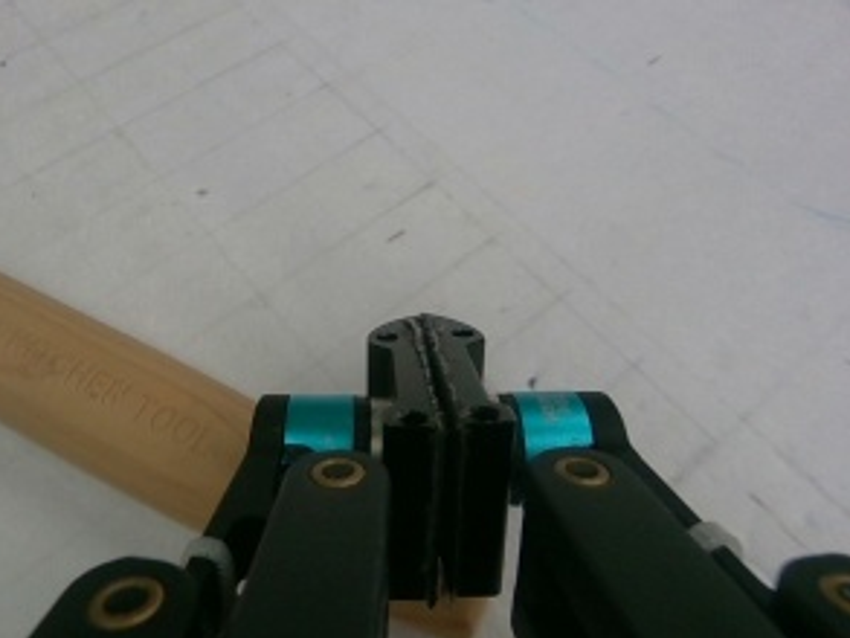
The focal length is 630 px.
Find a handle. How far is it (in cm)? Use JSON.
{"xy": [102, 398], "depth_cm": 10.5}
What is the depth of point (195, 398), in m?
0.104
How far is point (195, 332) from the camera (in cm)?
12.4
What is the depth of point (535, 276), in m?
0.130
